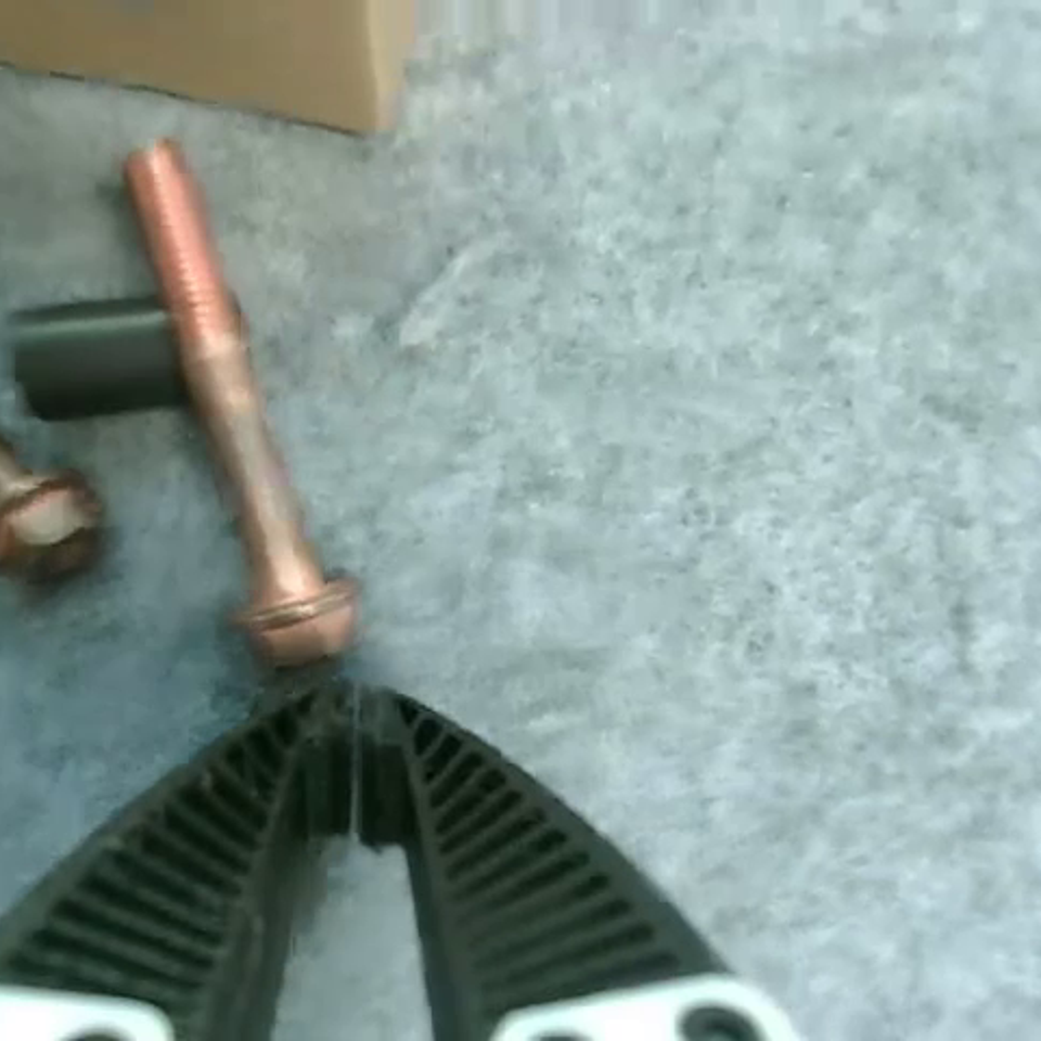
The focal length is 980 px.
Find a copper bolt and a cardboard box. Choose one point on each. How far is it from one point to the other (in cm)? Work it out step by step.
Copper bolt: pixel (298, 617), depth ≈ 13.8 cm
Cardboard box: pixel (302, 59), depth ≈ 14.7 cm
Gap in the image plane ≈ 8.3 cm
Depth gap = 14.7 − 13.8 = 0.9 cm
Straight-line distance = √(gap in the image plane² + depth gap²) = √(8.3² + 0.9²) = 8.3 cm
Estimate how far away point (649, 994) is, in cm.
7.5
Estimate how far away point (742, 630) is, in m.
0.147
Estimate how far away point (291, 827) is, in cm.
10.7
